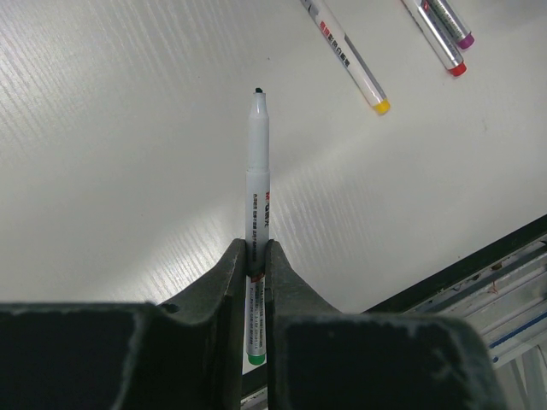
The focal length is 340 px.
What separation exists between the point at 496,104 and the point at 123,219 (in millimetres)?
270

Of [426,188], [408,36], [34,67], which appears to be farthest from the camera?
[426,188]

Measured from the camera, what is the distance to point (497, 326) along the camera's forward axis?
299 millimetres

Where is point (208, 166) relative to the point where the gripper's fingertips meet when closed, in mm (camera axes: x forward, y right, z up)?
(54, -40, 44)

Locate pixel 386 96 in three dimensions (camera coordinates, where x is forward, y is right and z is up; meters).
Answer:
(0.217, 0.075, 0.072)

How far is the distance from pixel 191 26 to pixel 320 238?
153 millimetres

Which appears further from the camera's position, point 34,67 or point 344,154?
point 344,154

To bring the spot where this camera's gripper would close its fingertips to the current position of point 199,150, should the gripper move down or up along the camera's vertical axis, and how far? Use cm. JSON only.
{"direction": "up", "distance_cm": 5.3}

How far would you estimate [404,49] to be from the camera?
0.216 metres

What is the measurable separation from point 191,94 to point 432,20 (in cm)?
15.8

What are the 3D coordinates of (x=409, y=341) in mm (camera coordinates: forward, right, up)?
(32, 13, -13)

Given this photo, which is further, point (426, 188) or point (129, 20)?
point (426, 188)

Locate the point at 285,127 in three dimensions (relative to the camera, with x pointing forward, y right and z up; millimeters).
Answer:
(209, 8, 50)

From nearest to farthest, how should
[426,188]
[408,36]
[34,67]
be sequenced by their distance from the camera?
[34,67] < [408,36] < [426,188]

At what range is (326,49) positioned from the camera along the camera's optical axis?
0.204 meters

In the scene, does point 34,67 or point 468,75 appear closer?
point 34,67

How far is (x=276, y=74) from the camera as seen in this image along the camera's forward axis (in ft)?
0.658

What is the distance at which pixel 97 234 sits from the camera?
0.646ft

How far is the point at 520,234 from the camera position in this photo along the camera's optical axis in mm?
285

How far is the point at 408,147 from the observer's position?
0.234m

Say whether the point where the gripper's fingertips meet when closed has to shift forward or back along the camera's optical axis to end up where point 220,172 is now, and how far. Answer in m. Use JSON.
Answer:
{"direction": "forward", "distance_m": 0.057}

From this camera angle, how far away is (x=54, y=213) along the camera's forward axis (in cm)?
18.9

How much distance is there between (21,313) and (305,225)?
0.656 ft

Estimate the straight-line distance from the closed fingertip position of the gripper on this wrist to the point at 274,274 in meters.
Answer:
0.048

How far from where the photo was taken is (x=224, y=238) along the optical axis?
0.217 meters

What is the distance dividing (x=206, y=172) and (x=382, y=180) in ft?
0.399
